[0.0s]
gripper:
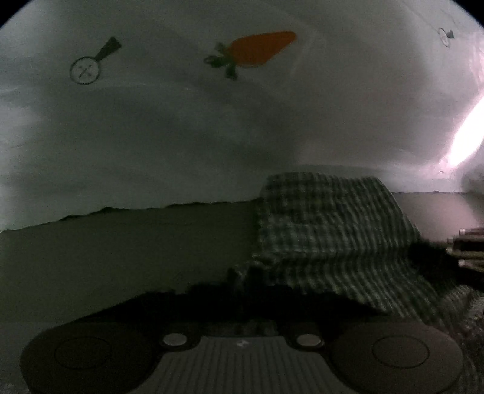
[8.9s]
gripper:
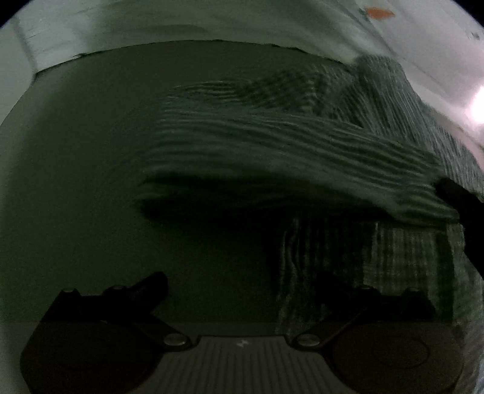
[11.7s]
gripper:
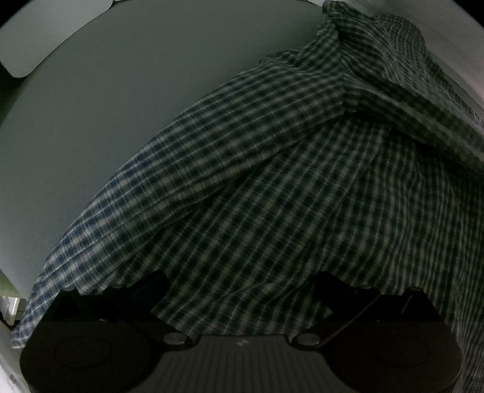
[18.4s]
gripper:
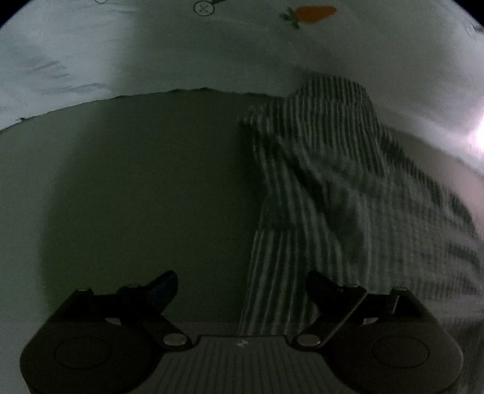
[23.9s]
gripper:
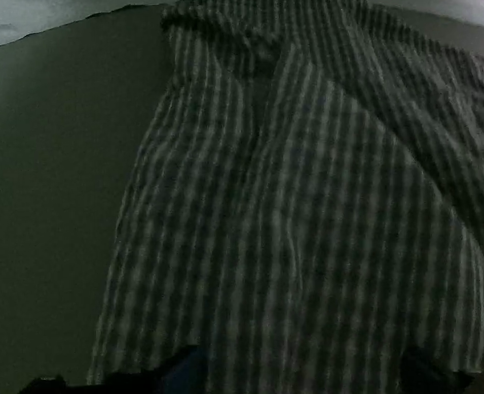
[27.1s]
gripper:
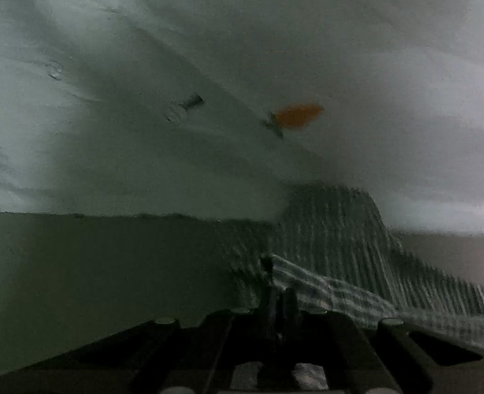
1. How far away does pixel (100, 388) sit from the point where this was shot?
Around 5.6 cm.
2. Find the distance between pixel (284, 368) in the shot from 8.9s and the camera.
Around 4.7 cm.
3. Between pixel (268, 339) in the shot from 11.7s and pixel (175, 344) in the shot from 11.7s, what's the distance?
Around 2.9 cm.
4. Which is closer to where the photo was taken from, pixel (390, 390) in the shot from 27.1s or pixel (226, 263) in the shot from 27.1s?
Pixel (390, 390) in the shot from 27.1s.
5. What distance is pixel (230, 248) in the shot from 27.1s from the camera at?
Around 42.5 cm.
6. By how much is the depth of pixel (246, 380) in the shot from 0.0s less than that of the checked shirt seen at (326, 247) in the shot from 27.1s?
35.4 cm.
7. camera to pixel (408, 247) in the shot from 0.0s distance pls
Around 14.8 cm.
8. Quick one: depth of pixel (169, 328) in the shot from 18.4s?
Around 6.2 cm.
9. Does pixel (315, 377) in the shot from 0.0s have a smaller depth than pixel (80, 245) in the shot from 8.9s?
Yes.
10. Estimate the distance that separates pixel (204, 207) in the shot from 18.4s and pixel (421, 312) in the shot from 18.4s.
Around 20.4 cm.
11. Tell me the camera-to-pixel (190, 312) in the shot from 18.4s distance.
Around 17.7 cm.
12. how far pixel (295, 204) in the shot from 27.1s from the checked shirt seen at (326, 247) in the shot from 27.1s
Around 8.1 cm.
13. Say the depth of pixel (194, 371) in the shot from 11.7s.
Around 4.6 cm.
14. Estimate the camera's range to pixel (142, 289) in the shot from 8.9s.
Around 9.2 cm.
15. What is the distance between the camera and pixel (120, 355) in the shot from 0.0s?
Around 4.5 cm.
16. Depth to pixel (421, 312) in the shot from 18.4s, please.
Around 6.3 cm.
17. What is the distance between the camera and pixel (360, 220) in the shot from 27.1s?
Around 42.1 cm.
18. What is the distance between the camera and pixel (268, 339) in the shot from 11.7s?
Around 6.0 cm.
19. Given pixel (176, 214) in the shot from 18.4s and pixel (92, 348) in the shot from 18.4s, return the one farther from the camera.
Pixel (176, 214) in the shot from 18.4s.
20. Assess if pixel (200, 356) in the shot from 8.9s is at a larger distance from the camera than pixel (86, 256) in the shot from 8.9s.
No.
